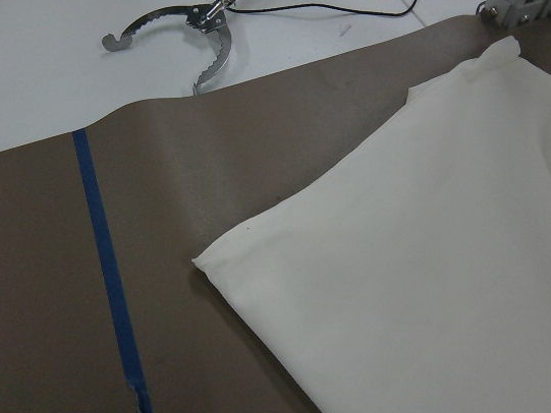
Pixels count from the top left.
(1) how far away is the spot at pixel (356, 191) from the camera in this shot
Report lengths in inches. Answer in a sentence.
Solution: In this image, the depth of the spot at pixel (356, 191) is roughly 12.9 inches.
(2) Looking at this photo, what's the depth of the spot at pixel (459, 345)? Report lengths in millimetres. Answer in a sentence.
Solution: In camera coordinates, the spot at pixel (459, 345) has a depth of 276 millimetres.
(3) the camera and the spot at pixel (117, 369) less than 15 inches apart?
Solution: yes
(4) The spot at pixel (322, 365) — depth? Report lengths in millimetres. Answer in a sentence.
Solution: The depth of the spot at pixel (322, 365) is 271 millimetres.
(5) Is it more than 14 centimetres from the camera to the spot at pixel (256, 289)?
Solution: yes
